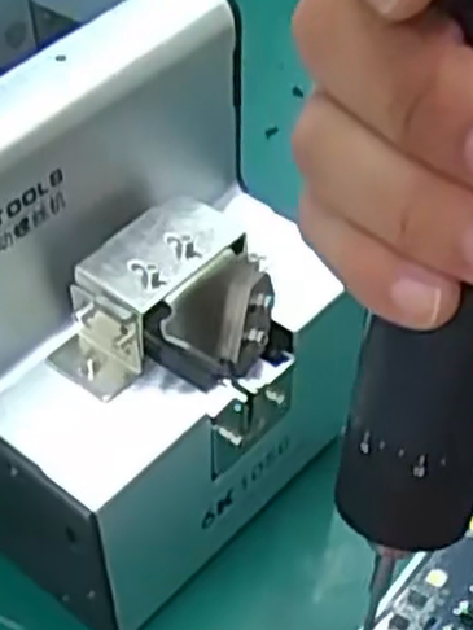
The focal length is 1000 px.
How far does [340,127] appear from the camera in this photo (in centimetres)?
19.3

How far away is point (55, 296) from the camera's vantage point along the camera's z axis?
29.3 cm

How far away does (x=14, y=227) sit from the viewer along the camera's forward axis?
261 millimetres

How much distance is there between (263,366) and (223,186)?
6.8 cm

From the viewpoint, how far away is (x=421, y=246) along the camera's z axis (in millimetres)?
188

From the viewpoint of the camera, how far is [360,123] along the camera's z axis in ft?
0.619

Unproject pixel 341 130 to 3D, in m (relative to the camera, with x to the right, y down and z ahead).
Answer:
(0.019, -0.033, 0.193)

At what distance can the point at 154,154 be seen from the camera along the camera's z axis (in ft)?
1.051

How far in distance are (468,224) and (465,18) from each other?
3.3 centimetres

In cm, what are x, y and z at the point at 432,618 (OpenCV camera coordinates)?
(5.7, 8.8, 28.6)

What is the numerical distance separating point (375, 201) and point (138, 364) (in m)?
0.110

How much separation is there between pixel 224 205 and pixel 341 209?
0.142 metres

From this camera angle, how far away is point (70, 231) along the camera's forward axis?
0.290 m

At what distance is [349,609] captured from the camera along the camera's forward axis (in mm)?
322

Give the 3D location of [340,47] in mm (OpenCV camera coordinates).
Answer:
(17, -45, 185)

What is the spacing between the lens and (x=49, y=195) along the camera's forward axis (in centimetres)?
26.6
